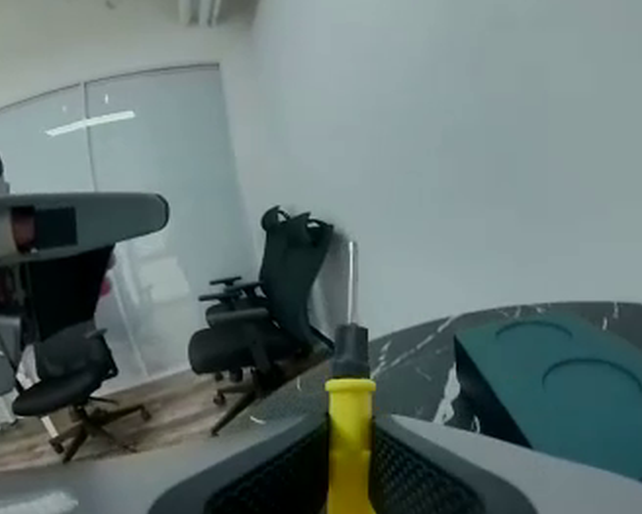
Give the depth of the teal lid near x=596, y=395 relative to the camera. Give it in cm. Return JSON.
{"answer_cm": 14.5}
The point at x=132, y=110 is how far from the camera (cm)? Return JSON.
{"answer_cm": 195.2}
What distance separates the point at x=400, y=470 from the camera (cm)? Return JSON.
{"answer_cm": 7.7}
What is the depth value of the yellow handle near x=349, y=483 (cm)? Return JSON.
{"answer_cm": 9.1}
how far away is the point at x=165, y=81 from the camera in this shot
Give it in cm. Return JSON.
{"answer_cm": 201.0}
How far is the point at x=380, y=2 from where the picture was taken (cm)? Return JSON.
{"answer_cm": 74.2}
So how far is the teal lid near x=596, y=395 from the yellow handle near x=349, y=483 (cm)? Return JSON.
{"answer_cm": 19.4}
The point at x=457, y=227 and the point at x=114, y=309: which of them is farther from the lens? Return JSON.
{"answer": "point at x=114, y=309"}
